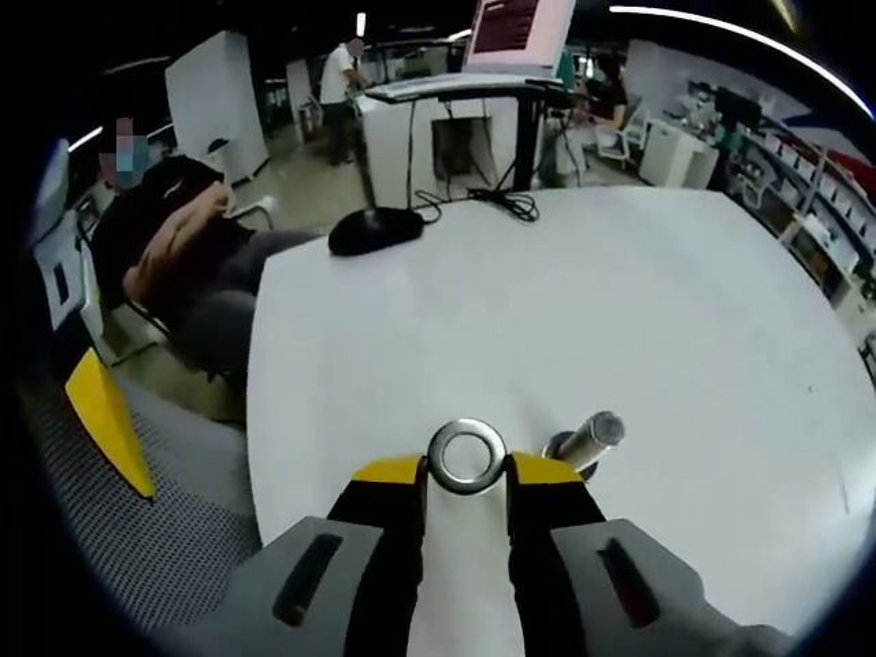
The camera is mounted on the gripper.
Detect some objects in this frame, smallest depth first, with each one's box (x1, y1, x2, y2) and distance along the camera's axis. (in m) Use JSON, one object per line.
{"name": "silver metal cylinder", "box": [542, 411, 626, 472], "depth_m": 0.121}
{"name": "black computer mouse", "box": [328, 207, 424, 256], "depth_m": 0.298}

